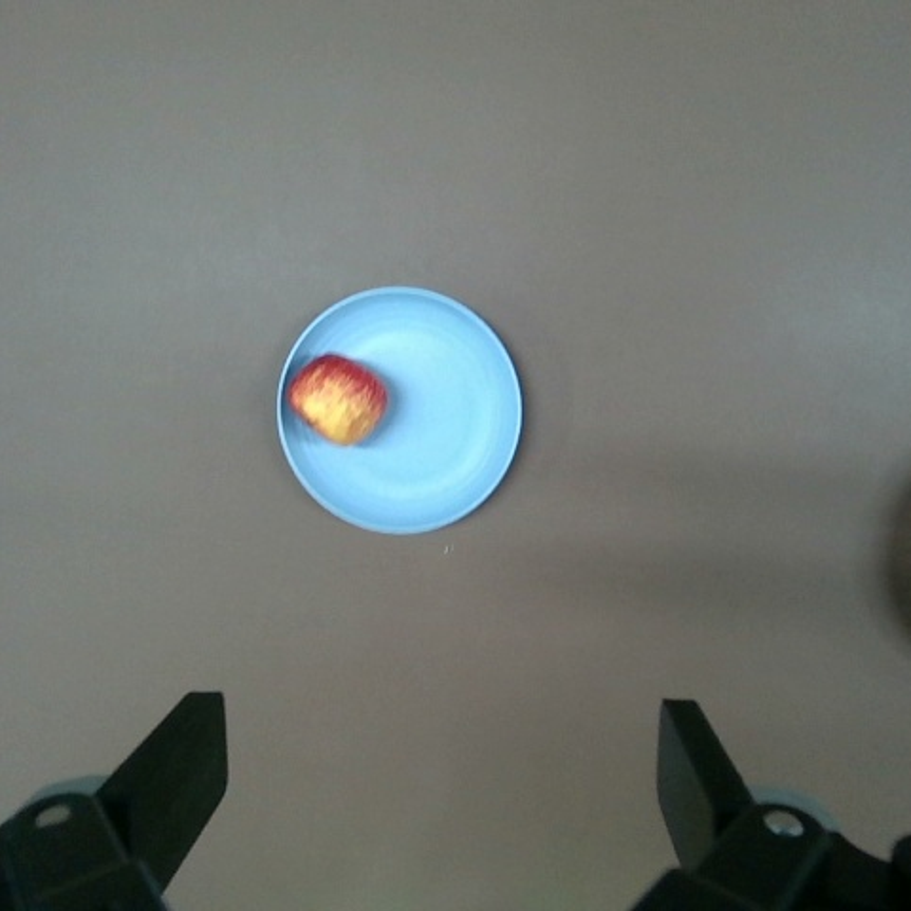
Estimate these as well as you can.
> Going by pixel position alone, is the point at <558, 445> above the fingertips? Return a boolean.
true
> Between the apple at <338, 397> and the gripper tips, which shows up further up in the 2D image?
the apple at <338, 397>
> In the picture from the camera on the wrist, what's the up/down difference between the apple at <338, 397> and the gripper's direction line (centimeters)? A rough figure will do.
8 up
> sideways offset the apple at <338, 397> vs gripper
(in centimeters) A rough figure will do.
10 to the left
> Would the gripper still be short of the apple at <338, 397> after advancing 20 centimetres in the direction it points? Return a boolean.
true
